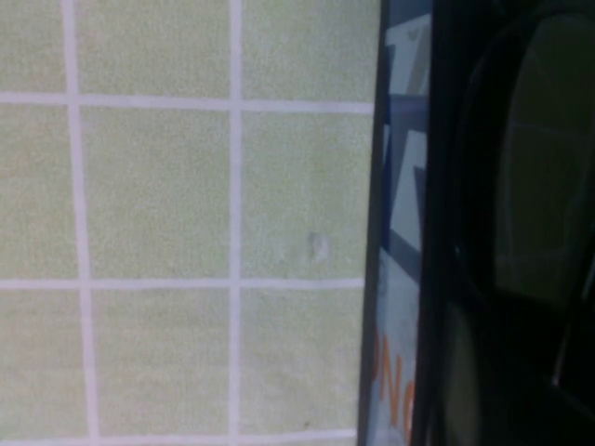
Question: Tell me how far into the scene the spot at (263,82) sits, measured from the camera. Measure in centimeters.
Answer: roughly 14.1 cm

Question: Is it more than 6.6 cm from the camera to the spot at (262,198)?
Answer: yes

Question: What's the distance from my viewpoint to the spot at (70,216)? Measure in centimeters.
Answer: roughly 14.4 cm

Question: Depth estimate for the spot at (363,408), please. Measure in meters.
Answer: roughly 0.164 m

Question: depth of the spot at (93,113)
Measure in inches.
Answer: roughly 5.5 in

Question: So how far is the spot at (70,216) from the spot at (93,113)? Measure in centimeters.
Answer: roughly 2.7 cm

